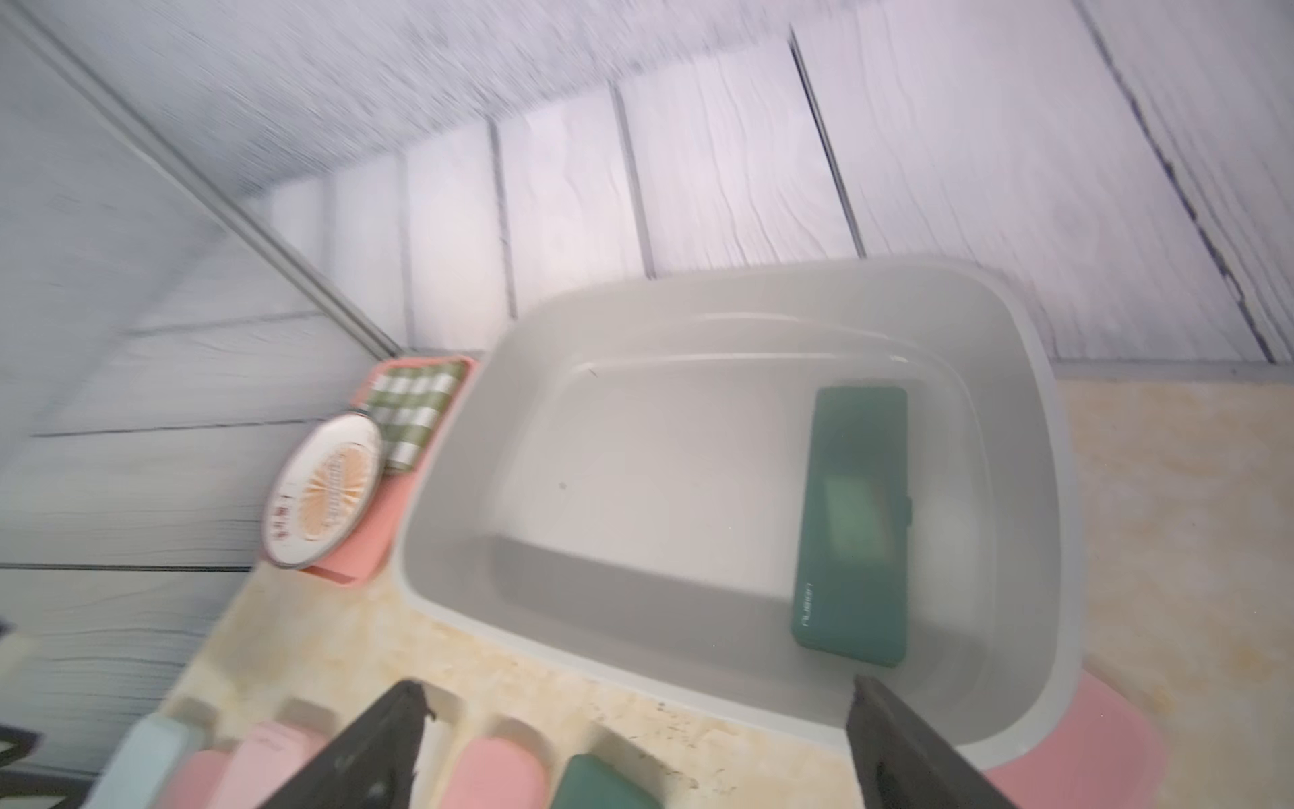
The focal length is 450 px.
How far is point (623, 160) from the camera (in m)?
0.389
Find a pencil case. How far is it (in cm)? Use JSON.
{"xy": [850, 526], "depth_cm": 31.4}
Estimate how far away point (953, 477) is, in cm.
31.9
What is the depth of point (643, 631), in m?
0.339
